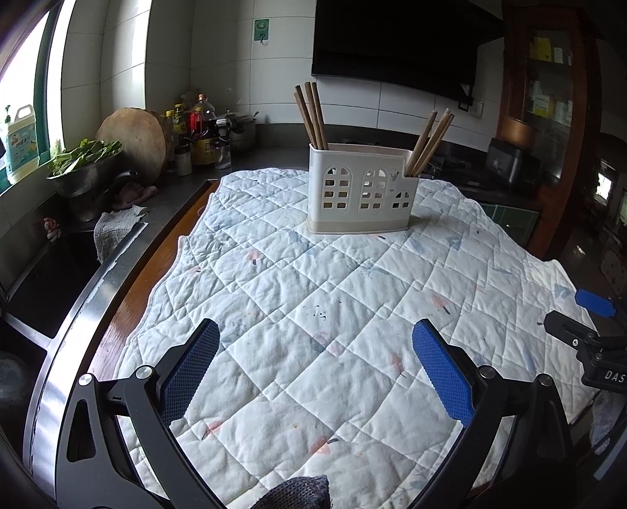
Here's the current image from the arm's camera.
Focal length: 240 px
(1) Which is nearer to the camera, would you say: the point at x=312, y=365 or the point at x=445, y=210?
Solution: The point at x=312, y=365
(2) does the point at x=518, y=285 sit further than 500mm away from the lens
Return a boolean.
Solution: False
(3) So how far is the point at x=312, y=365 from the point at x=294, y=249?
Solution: 192mm
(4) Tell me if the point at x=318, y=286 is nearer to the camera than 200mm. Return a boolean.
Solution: False
